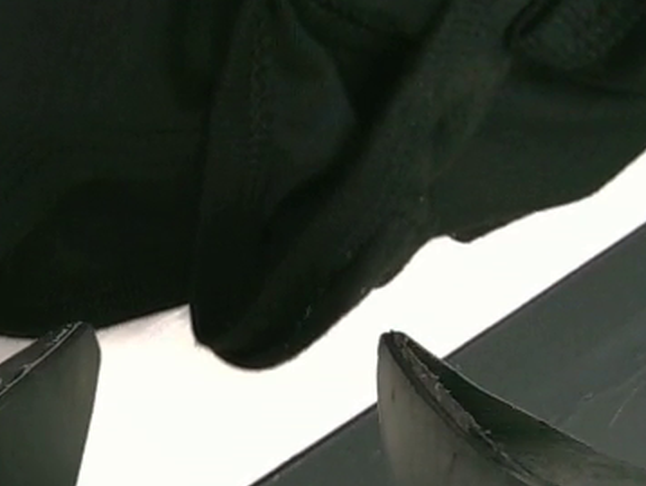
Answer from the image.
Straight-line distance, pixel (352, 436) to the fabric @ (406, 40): 15.1 cm.
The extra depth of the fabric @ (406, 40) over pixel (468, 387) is 3.0 cm.
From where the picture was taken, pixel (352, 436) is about 24.7 cm away.
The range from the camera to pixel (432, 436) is 10.0 cm.
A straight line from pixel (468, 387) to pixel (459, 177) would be 8.1 cm long.
